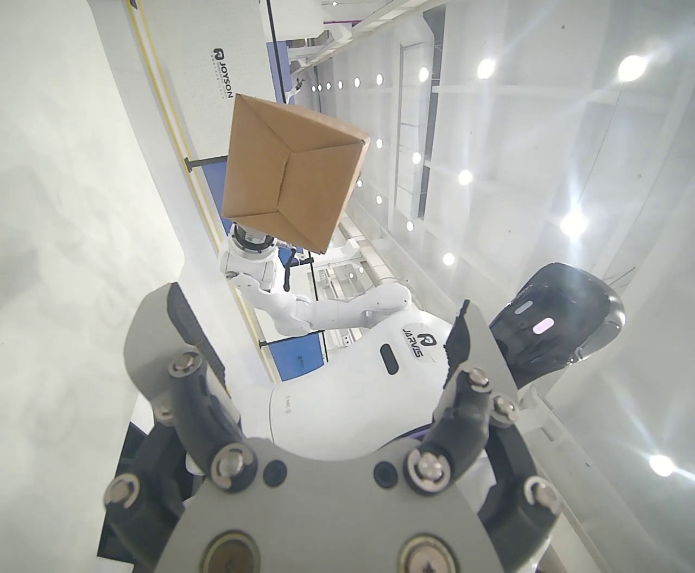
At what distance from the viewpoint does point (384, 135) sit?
263.14 inches

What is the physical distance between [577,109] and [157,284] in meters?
5.14

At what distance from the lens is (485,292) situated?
5409mm

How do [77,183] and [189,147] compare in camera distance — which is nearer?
[77,183]

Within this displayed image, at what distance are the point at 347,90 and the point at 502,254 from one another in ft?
20.28

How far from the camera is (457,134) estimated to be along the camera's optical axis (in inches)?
196.16

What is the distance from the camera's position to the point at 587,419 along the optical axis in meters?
3.20

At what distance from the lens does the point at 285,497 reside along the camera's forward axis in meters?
0.05

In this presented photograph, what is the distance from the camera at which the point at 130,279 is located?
1.554 ft

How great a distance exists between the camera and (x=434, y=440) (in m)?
0.07

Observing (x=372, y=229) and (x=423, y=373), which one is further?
(x=372, y=229)

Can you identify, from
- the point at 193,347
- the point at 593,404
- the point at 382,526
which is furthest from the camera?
the point at 593,404

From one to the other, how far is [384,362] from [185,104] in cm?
309.9

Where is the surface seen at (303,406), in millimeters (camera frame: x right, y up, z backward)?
(-56, -226, -508)

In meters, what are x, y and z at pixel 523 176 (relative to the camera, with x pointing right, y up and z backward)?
(3.156, 1.910, -4.127)

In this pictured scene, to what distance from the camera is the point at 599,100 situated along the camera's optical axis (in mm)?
2914

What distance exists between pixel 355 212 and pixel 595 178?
576.3 centimetres

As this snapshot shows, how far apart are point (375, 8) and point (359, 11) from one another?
339 millimetres

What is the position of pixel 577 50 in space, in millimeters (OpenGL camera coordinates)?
(3189, 3132, -2907)

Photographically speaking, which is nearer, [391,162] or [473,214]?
[473,214]

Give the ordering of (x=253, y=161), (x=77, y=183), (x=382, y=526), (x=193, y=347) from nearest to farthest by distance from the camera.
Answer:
(x=382, y=526) → (x=193, y=347) → (x=253, y=161) → (x=77, y=183)

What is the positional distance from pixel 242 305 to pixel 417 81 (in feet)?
19.40

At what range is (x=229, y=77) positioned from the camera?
7.623 ft
